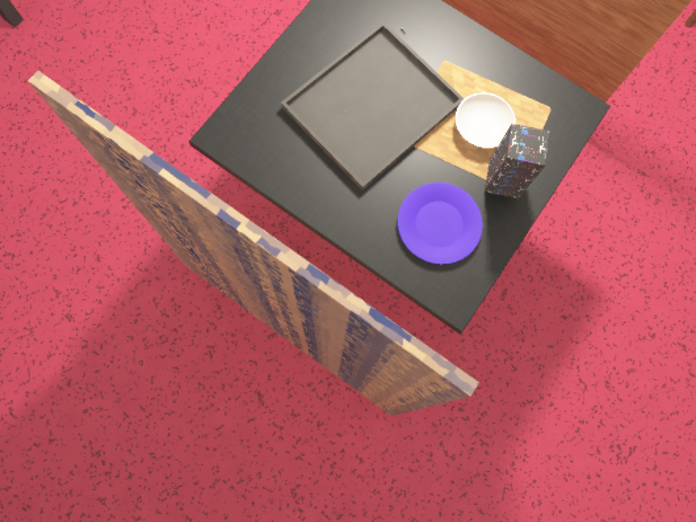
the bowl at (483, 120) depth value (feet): 5.0
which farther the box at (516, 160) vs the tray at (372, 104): tray
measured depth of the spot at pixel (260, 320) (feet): 6.6
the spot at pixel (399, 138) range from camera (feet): 4.9
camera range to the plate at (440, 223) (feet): 4.8
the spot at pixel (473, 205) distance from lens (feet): 4.8
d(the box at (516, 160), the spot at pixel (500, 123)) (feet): 0.8
